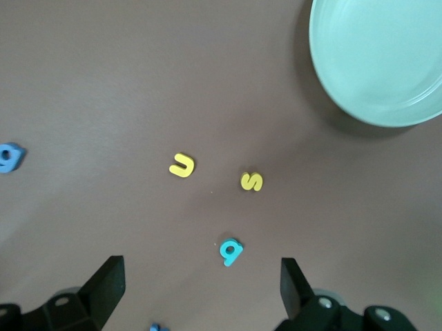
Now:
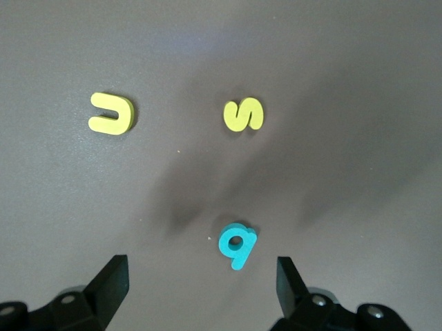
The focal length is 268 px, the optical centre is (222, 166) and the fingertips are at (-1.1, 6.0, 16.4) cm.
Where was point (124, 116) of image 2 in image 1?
[189, 168]
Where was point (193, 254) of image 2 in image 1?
[203, 252]
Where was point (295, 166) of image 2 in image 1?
[274, 213]
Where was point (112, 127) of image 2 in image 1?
[181, 173]
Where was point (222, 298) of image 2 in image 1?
[213, 282]
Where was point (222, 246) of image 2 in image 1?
[221, 250]
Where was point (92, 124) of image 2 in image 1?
[171, 169]
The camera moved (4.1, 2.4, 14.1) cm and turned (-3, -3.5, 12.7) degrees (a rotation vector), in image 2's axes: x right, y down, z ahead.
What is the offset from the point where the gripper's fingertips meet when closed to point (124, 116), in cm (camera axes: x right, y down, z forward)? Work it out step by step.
Same point in image 1: (189, 168)
Lens distortion: small
Corrected for the turn = (189, 168) rotated by (3, 3.5, -12.7) degrees = (205, 159)
Parallax in x = 205 - 124 = 81 px
Pixels from centre = 205 - 222 = -17 px
Depth = (focal length × move right - pixels from centre × move ahead) / parallax = (268 × 4.1 - (-17) × 14.1) / 81 = (1098.8 - (-239.7)) / 81 = 1338.5 / 81 = 16.5 cm
Right of the camera = (x - centre x) × depth / focal length = (124 - 222) × 16.5 / 268 = -6.0 cm
Down from the camera = (y - centre y) × depth / focal length = (116 - 166) × 16.5 / 268 = -3.1 cm
Offset = (right, down, depth) - fingertips = (-6.0, -3.1, 16.5) - (-1.1, 6.0, 16.4) = (-4.9, -9.1, 0.1) cm
Is that point where the fingertips would close? no
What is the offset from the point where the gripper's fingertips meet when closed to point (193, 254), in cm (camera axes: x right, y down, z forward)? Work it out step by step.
Same point in image 1: (203, 252)
Lens distortion: small
Corrected for the turn = (203, 252) rotated by (3, 3.5, -12.7) degrees = (237, 237)
Parallax in x = 237 - 193 = 44 px
Pixels from centre = 237 - 222 = 15 px
Depth = (focal length × move right - pixels from centre × move ahead) / parallax = (268 × 4.1 - 15 × 14.1) / 44 = (1098.8 - 211.5) / 44 = 887.3 / 44 = 20.2 cm
Right of the camera = (x - centre x) × depth / focal length = (193 - 222) × 20.2 / 268 = -2.2 cm
Down from the camera = (y - centre y) × depth / focal length = (254 - 166) × 20.2 / 268 = 6.6 cm
Offset = (right, down, depth) - fingertips = (-2.2, 6.6, 20.2) - (-1.1, 6.0, 16.4) = (-1.1, 0.6, 3.8) cm
Is that point where the fingertips would close? no
